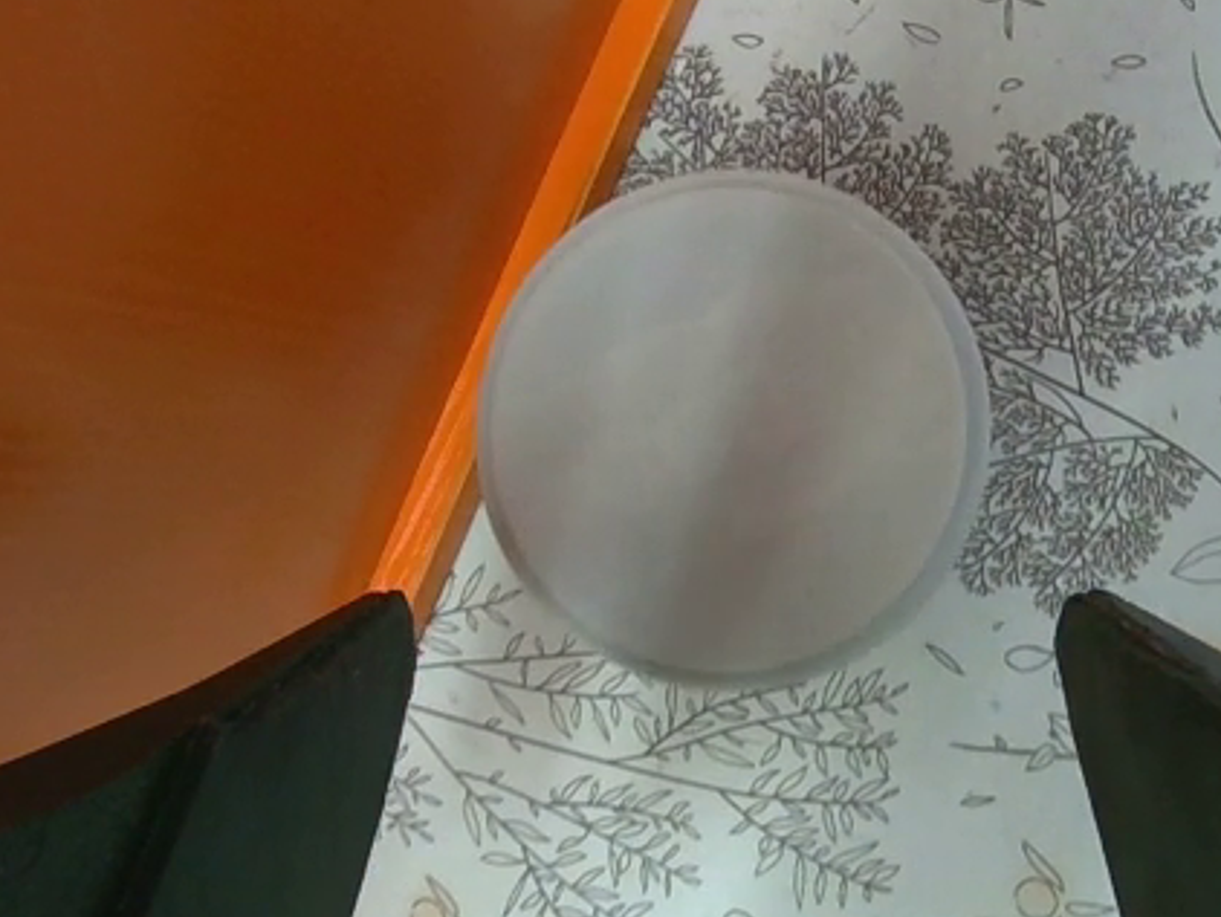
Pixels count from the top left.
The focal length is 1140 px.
Hey, how wide's the pale round lid located at (x=736, y=397)? A rough figure will do.
=> approx. 64 mm
Along the viewing direction, how far away is the pale round lid located at (x=736, y=397)? A rough figure will do.
=> approx. 140 mm
